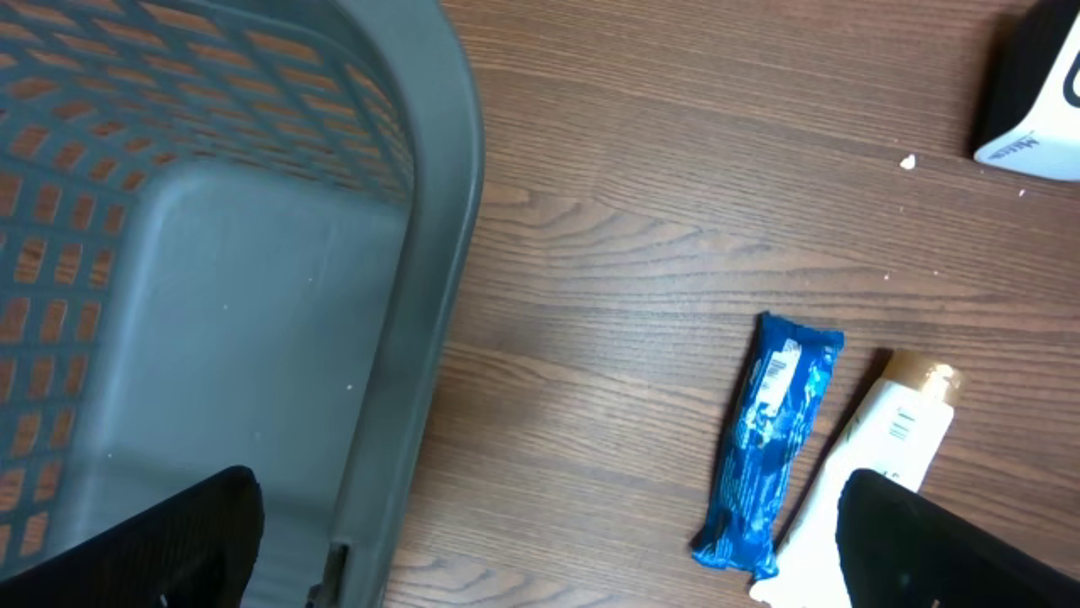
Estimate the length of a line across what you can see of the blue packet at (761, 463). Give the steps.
Real size ≈ 17.8 cm
Opposite edges: (732, 566), (802, 326)
Size in pixels = √((802 − 732)² + (566 − 326)²) = 250 px
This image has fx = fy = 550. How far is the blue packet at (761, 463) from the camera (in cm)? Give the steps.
Distance from the camera = focal length × real size ÷ size in pixels = 550 × 17.8 ÷ 250 = 39.2 cm
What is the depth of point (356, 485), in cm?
13.1
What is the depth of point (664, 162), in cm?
41.5
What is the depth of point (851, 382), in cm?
41.2
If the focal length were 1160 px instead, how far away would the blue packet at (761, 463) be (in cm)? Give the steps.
Distance from the camera = focal length × real size ÷ size in pixels = 1160 × 17.8 ÷ 250 = 82.6 cm
